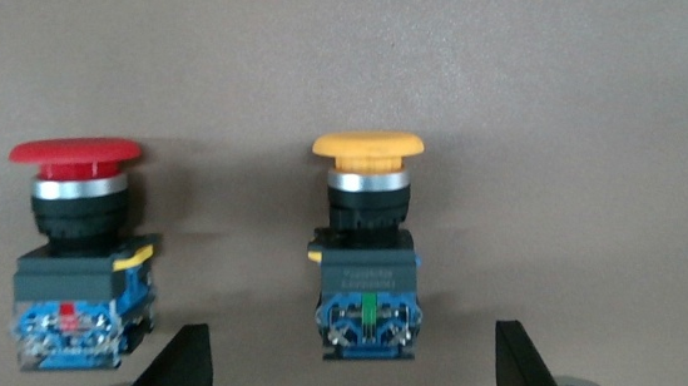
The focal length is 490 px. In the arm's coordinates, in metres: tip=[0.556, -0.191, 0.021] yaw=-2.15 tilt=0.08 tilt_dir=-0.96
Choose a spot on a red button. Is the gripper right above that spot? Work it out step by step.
Red button: at (79, 252)
Where the gripper would land: (353, 322)
Gap right in the image ≈ -0.096 m
Gap up in the image ≈ 0.026 m
Image right, in the arm's axes = (cos(yaw), sin(yaw)) = (cos(-2.15), sin(-2.15)) = (-0.547, -0.837)
Image up, in the arm's axes = (-sin(yaw), cos(yaw)) = (0.837, -0.547)
Move = gap right × image right + gap up × image up = -0.096 × (-0.547, -0.837) + 0.026 × (0.837, -0.547) = (0.074, 0.066) m
Target = tip + move = (0.556, -0.191) + (0.074, 0.066) = (0.630, -0.125) m
Length of the move = √(0.074² + 0.066²) = 0.099 m
Lined up (within 0.02 m)? 0.099 ≥ 0.02, so no
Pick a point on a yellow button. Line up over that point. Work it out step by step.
Yellow button: at (367, 252)
Where the gripper would land: (353, 322)
Gap right in the image ≈ 0.005 m
Gap up in the image ≈ 0.025 m
Image right, in the arm's axes = (cos(yaw), sin(yaw)) = (cos(-2.15), sin(-2.15)) = (-0.547, -0.837)
Image up, in the arm's axes = (-sin(yaw), cos(yaw)) = (0.837, -0.547)
Move = gap right × image right + gap up × image up = 0.005 × (-0.547, -0.837) + 0.025 × (0.837, -0.547) = (0.018, -0.018) m
Target = tip + move = (0.556, -0.191) + (0.018, -0.018) = (0.574, -0.209) m
Length of the move = √(0.018² + (-0.018)²) = 0.025 m
Lined up before the move (within 0.02 m)? 0.025 ≥ 0.02, so no
